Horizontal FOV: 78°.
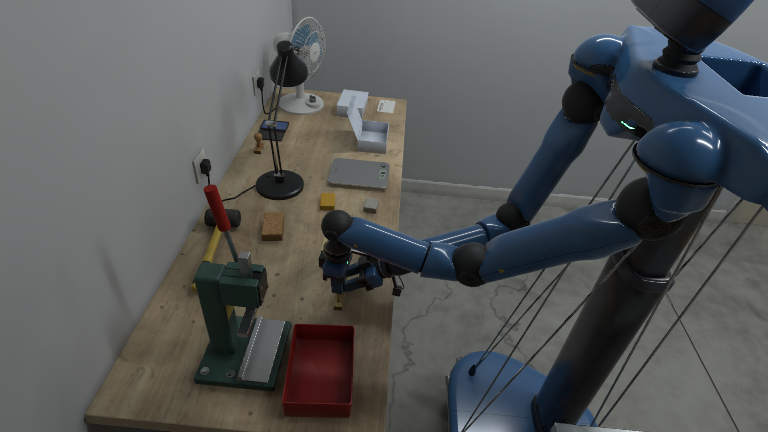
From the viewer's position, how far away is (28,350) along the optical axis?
0.840m

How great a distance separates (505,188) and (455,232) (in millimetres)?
1968

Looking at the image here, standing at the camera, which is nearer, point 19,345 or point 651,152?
point 651,152

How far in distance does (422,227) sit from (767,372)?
1.860 meters

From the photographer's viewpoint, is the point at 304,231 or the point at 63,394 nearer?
the point at 63,394

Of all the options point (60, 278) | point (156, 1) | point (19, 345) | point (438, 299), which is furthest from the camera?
point (438, 299)

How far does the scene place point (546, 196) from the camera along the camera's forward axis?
1.270 meters

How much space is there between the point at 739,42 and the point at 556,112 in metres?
0.945

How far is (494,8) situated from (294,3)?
1.045 meters

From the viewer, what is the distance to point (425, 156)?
9.941ft

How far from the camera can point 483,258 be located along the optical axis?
100.2 centimetres

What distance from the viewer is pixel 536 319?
242.3 cm

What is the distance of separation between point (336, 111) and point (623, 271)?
1.432m

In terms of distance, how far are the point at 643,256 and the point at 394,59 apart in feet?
6.192

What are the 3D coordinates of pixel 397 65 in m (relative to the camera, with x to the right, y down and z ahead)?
(0.076, -0.848, 2.669)

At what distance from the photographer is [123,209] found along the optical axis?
3.602ft

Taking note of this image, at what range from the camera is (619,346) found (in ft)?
4.263

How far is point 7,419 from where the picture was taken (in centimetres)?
80.7

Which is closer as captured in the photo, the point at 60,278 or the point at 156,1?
the point at 60,278

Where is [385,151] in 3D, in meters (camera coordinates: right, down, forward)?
(0.006, -0.261, 1.917)

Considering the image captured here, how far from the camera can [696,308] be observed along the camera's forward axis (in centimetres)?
256.5

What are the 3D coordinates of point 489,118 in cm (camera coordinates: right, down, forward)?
(63.2, -58.4, 283.5)

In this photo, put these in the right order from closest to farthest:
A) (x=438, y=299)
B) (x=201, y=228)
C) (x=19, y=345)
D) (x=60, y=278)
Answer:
(x=19, y=345)
(x=60, y=278)
(x=201, y=228)
(x=438, y=299)
